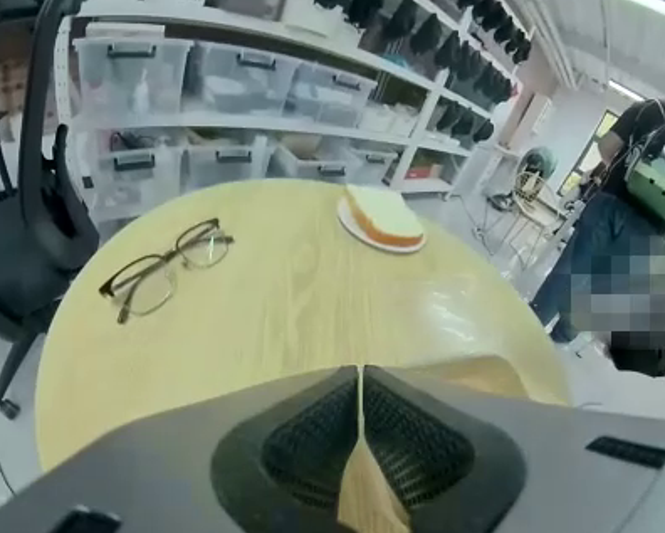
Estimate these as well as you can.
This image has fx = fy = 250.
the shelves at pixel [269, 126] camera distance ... 109.5cm.
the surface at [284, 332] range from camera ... 23.1cm.
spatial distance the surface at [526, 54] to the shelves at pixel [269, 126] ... 226.4cm.
